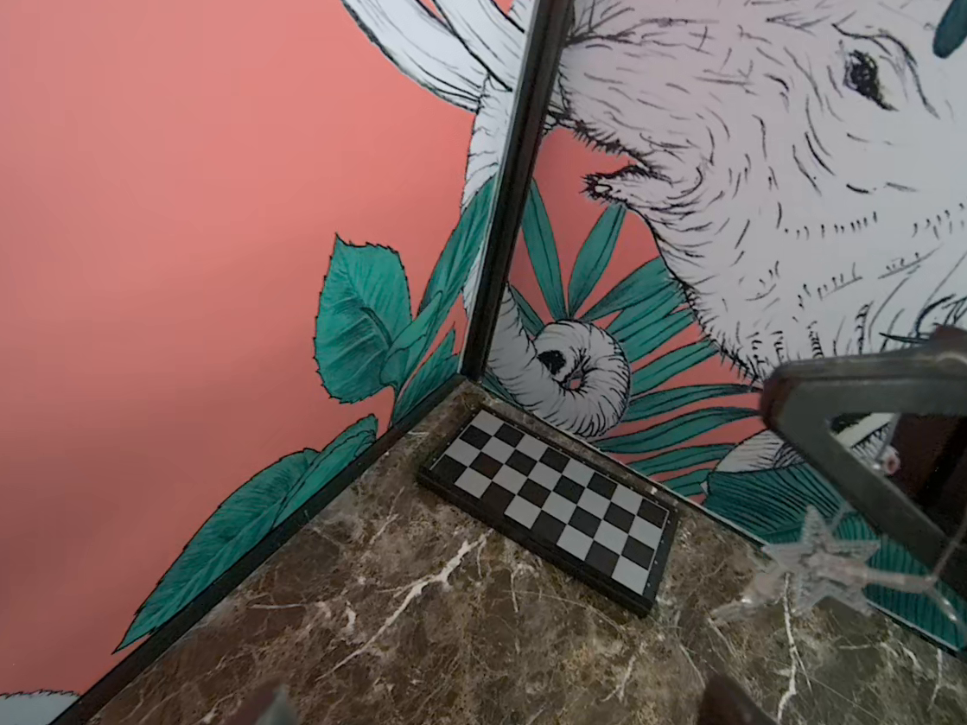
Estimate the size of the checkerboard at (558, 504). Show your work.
Real span ≈ 27.1 cm
Endpoints: (452, 441), (663, 566)
Span in the image = √((663 − 452)² + (566 − 441)²) = 245 px
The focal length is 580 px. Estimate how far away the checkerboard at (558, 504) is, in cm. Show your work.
Depth = focal length × real span / span in the image = 580 × 27.1 / 245 = 64.2 cm
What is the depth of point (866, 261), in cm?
59.2
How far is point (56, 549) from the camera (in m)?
0.392
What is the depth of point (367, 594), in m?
0.559
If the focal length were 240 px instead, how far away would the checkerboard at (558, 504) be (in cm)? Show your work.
Depth = focal length × real span / span in the image = 240 × 27.1 / 245 = 26.5 cm
